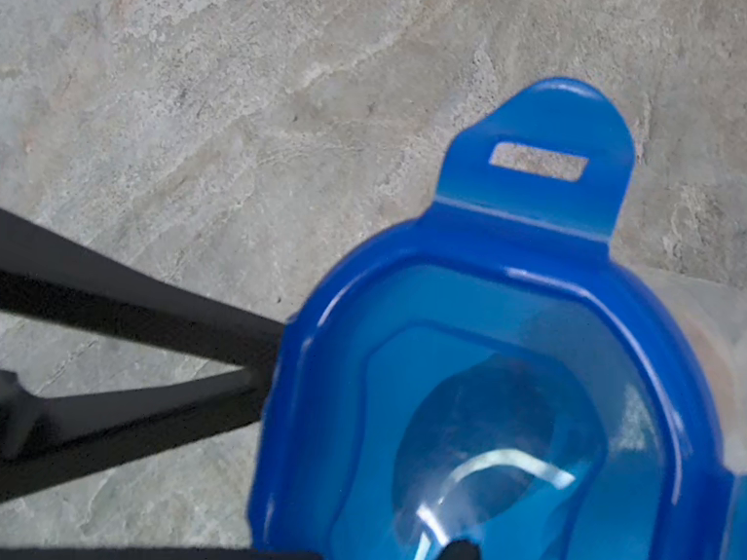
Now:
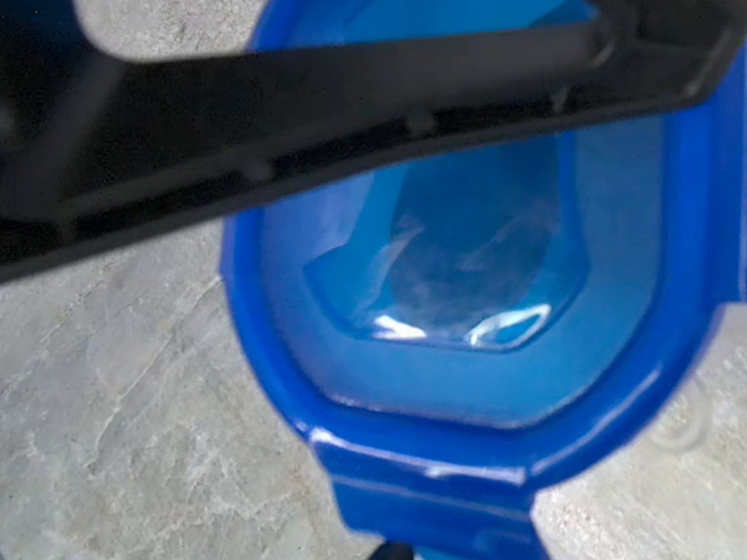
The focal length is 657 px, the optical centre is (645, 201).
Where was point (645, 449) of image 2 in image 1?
hidden
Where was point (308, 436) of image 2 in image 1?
moved
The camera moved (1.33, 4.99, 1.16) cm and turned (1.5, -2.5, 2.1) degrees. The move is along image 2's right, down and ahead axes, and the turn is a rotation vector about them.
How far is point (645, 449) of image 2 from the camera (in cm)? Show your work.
Same point in image 1: hidden, so can't triangulate
Depth ≈ 22.8 cm
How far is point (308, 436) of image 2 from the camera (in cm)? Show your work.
Same point in image 1: it moved, so can't triangulate
Depth ≈ 9.6 cm
